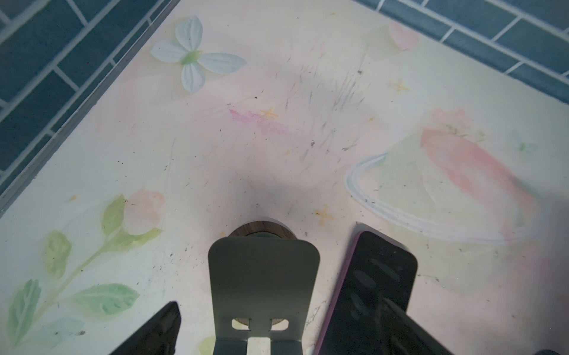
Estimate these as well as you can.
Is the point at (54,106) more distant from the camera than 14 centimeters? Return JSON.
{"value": true}
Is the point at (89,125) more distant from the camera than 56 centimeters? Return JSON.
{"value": false}
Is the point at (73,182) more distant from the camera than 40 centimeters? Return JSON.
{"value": false}
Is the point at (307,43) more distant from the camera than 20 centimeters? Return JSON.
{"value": true}
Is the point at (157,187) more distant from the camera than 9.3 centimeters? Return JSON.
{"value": true}
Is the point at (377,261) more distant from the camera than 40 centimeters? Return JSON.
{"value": false}
